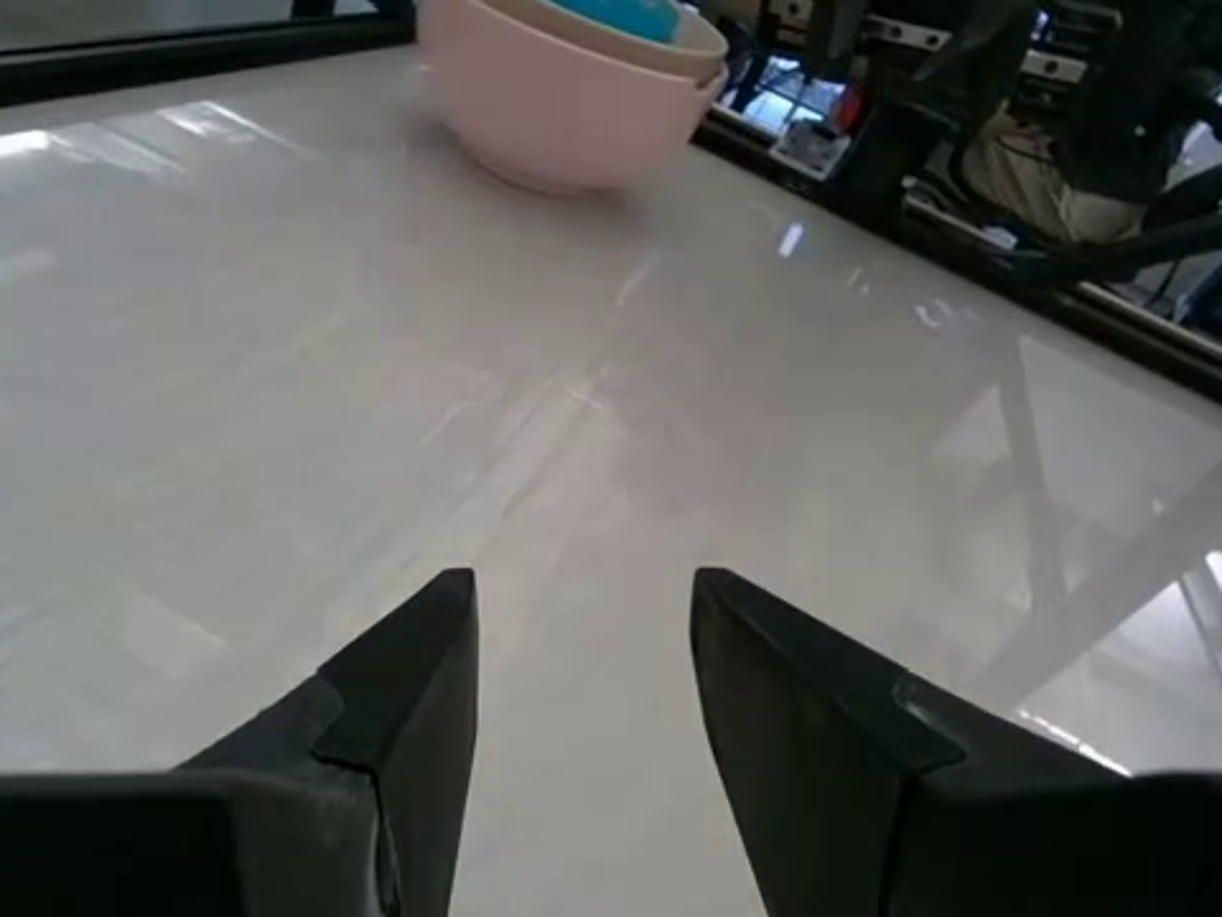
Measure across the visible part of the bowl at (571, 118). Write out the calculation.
Real span ~ 16.1 cm
Edges: (429, 72), (683, 144)
Span in the image = sqrt((683 - 429)**2 + (144 - 72)**2) = 264 px
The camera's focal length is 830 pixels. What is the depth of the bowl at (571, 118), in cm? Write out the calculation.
Depth = focal length * real span / span in the image = 830 * 16.1 / 264 = 50.6 cm
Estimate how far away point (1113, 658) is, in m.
0.346
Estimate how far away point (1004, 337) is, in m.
0.628
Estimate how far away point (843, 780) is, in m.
0.067
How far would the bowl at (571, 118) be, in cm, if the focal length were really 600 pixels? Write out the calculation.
Depth = focal length * real span / span in the image = 600 * 16.1 / 264 = 36.6 cm
